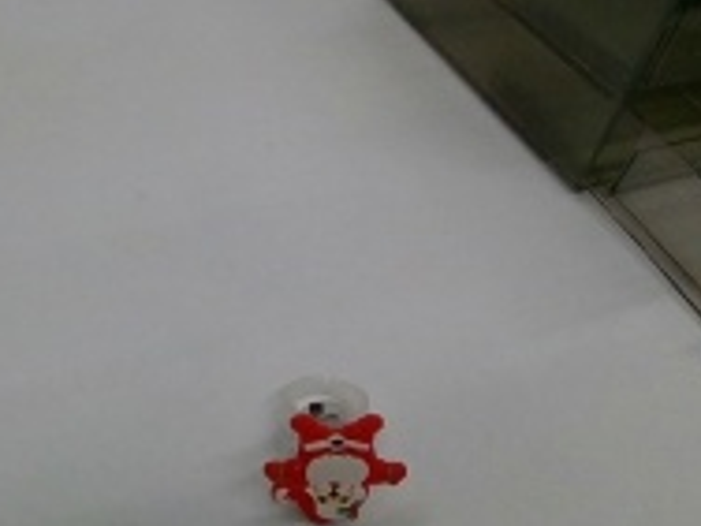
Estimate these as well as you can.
I need the actual distance from point (467,54) to point (453,76), not the on-screen one. In millimetres, please. No need to be exact. Digits only.
10
quick check: point (83,468) or point (572,445) closer to cam?
point (83,468)
Pick the nearer of point (453,76) and point (423,382).
point (423,382)
distance from camera to point (367,322), in millimetres? No need to be exact. Digits only.
217
Point (57,236) to point (572,445), how far, in millimetres? No need to be exact. Digits only.
143
From where the camera stands, is point (57,236) or point (467,54) closer?
point (57,236)
how far is point (83,468) from point (367,322) in real life
In millimetres, please. No need to be exact. Digits only.
81
